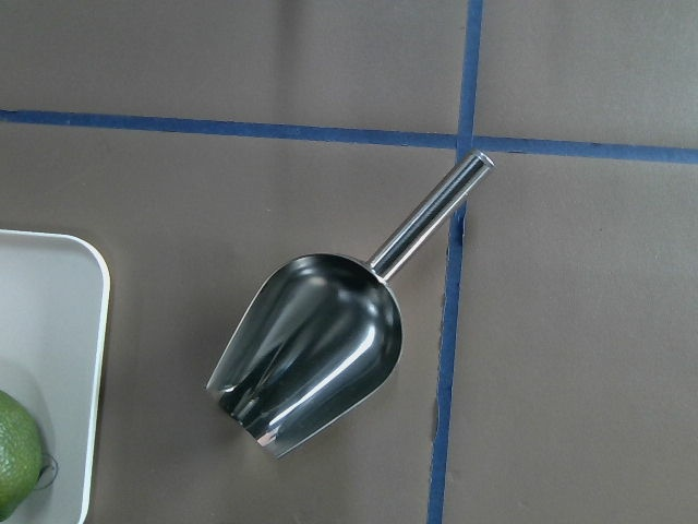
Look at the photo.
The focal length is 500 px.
What distance is the steel scoop located at <315, 348> from the camera at? Use inches. Answer: approximately 12.9 inches
Along the viewing direction, how far away is the spot at <390, 98>? Use inches. Answer: approximately 14.1 inches
Please report the distance between the lens and the spot at <197, 492>. Use inches. Answer: approximately 14.2 inches
Along the viewing direction, how far away is the spot at <141, 198>? Use inches. Answer: approximately 14.5 inches
Distance, the spot at <136, 461> to the steel scoop located at <315, 348>? Use inches. Answer: approximately 6.4 inches
How far is the spot at <136, 461> from where the picture was taken? Use inches. Answer: approximately 14.3 inches
